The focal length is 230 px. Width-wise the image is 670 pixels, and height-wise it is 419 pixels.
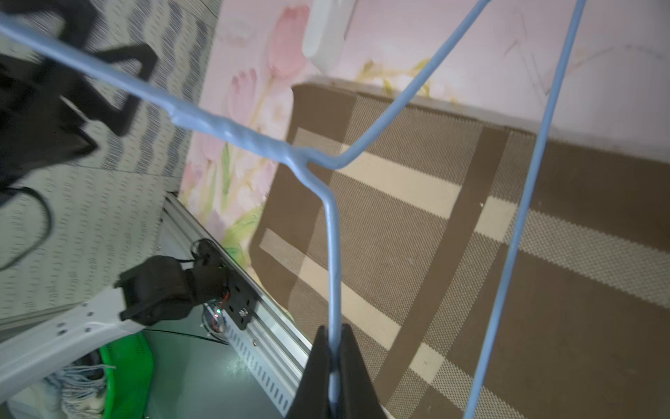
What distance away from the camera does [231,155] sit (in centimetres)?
46.9

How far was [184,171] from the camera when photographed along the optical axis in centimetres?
57.7

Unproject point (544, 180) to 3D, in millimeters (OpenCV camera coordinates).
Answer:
(170, -18, 187)

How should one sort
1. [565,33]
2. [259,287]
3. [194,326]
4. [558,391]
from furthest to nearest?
[194,326]
[259,287]
[565,33]
[558,391]

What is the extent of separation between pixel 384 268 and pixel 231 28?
527 millimetres

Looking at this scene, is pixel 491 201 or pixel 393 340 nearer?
pixel 491 201

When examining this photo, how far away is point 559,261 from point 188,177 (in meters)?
0.653

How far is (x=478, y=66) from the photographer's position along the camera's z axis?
0.239 m

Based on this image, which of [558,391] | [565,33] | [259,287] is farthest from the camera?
[259,287]

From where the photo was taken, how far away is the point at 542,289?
0.607 feet

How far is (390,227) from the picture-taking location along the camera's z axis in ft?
0.835

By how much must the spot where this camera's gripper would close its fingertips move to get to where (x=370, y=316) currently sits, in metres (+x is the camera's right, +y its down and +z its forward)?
(0.042, 0.067, 0.169)

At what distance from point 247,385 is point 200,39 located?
27.09 inches

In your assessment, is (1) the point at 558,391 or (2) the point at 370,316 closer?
(1) the point at 558,391

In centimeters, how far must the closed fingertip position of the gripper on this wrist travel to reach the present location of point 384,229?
17.5

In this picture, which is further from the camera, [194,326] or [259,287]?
[194,326]

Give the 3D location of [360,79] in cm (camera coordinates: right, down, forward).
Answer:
(3.9, -15.6, 31.3)

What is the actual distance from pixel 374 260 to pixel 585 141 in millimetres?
208

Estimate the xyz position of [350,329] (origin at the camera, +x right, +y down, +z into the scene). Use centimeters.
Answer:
(0.7, 4.4, 8.9)

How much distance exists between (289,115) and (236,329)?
0.373 meters

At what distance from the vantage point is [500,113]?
22.8cm

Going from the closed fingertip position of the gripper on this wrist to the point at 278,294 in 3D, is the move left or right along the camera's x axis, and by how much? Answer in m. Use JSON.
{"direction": "left", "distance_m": 0.079}

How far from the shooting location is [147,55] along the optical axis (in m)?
0.206

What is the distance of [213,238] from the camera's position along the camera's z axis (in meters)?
0.501

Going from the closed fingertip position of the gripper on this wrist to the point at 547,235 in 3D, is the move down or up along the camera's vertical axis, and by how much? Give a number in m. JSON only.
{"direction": "up", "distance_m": 0.028}

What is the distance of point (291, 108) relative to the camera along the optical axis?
0.381 metres

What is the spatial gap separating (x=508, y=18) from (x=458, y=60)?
0.165 feet
